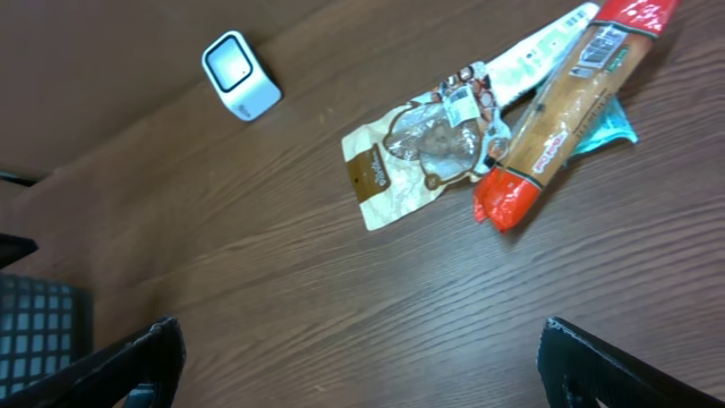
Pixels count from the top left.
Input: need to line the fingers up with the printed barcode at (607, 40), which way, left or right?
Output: right
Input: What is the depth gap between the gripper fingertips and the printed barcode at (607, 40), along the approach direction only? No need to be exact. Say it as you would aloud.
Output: thirty-four centimetres
